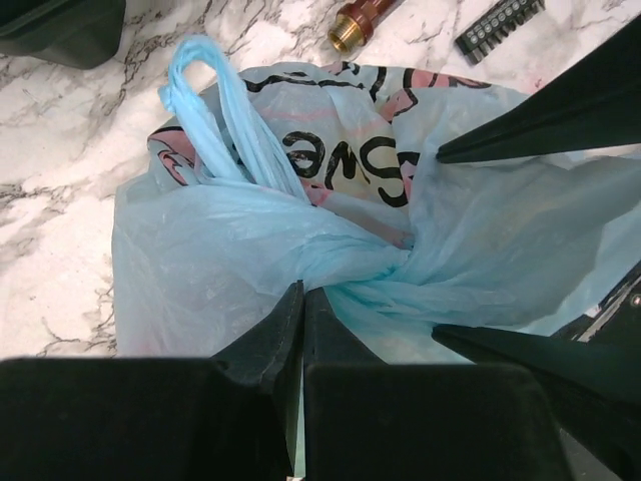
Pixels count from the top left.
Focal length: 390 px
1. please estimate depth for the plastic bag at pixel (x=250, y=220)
Somewhere near 15.4 centimeters.
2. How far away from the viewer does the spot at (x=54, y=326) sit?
26.4 centimeters or so.
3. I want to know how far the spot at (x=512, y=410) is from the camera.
I'd say 3.1 centimeters.
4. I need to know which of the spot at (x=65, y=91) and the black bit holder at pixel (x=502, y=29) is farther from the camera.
The black bit holder at pixel (x=502, y=29), it's more distant.
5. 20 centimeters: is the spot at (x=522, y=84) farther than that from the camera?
Yes
